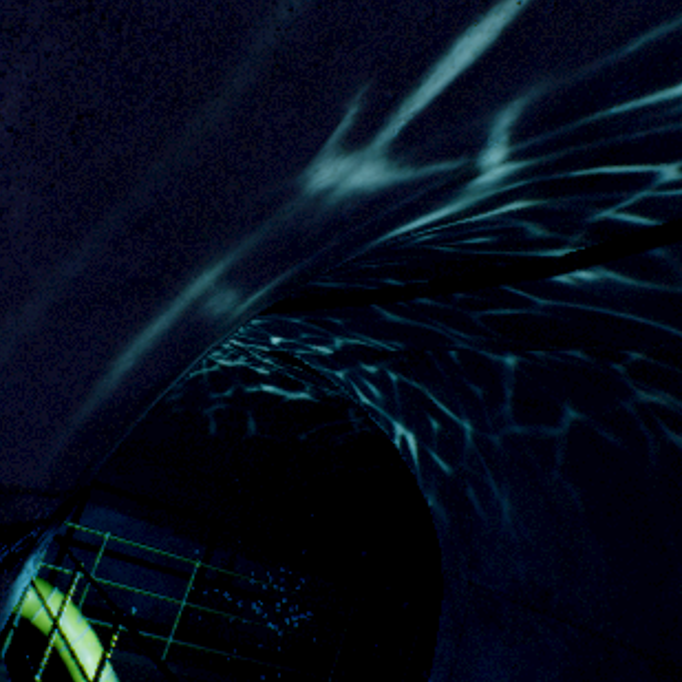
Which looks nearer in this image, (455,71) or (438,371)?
(455,71)

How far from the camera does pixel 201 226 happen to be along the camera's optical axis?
126cm

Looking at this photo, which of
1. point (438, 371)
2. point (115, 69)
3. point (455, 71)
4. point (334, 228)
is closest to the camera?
point (115, 69)

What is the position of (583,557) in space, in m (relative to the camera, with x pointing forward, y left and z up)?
(5.64, -1.77, -1.61)

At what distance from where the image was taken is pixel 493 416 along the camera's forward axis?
5.87 m

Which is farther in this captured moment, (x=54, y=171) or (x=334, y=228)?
(x=334, y=228)

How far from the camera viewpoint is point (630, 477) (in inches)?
200

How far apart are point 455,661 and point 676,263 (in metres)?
4.73

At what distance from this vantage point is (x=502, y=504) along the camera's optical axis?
6243 millimetres

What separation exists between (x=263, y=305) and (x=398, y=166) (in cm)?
63

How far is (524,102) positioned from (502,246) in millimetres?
1773

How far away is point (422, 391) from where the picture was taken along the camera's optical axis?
6387 millimetres

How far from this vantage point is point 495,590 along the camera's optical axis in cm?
635

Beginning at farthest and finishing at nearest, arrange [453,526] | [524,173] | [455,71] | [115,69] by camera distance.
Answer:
[453,526] > [524,173] > [455,71] > [115,69]

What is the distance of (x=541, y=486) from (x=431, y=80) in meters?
4.96

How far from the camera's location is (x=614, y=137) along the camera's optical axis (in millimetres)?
1988

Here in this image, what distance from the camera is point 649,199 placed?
2.61 m

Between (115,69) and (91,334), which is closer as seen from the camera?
(115,69)

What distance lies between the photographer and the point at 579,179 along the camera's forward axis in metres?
2.32

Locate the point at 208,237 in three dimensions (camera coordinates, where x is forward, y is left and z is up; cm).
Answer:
(130, 25, 20)

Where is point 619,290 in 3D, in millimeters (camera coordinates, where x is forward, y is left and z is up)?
(3349, -1207, 230)

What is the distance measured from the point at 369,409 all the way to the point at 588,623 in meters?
2.70

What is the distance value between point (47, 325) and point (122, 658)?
8.26 meters
